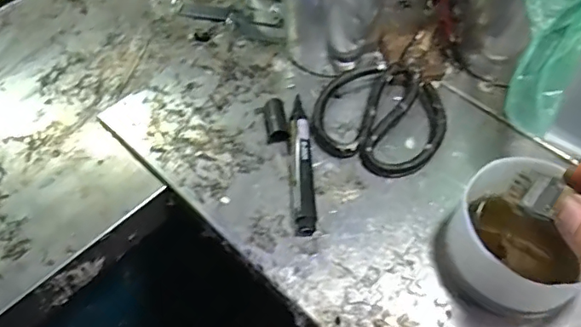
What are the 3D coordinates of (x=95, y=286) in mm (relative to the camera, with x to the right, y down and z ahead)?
(-197, 125, 528)

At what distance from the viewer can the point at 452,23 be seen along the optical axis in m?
0.515

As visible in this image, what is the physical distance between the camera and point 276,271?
36.7 centimetres

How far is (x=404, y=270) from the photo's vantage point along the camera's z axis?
370 millimetres

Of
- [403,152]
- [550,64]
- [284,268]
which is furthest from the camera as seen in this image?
[403,152]

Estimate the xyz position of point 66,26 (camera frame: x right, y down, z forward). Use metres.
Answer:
(-0.227, -0.138, 0.527)

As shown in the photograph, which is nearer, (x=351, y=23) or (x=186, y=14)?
(x=351, y=23)

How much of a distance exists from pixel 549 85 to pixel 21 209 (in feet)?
1.276

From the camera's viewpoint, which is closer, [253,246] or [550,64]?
[550,64]

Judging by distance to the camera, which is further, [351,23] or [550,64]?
[351,23]

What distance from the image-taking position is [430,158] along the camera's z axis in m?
0.421

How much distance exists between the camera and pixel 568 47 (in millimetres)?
315

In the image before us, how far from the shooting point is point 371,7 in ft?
1.445

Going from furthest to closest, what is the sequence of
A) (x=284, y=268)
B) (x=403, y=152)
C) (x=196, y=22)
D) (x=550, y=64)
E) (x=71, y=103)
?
1. (x=196, y=22)
2. (x=71, y=103)
3. (x=403, y=152)
4. (x=284, y=268)
5. (x=550, y=64)

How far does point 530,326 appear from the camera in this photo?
347 mm

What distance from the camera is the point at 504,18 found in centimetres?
44.1

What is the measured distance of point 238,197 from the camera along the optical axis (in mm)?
402

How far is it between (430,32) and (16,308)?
0.404 metres

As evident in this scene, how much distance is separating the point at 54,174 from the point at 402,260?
0.923 feet

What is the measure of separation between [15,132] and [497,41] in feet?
1.389

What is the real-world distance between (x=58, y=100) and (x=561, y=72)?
0.404 meters

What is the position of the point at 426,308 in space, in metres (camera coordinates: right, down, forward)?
(0.093, 0.099, 0.355)

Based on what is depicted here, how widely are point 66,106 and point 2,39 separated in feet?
0.412
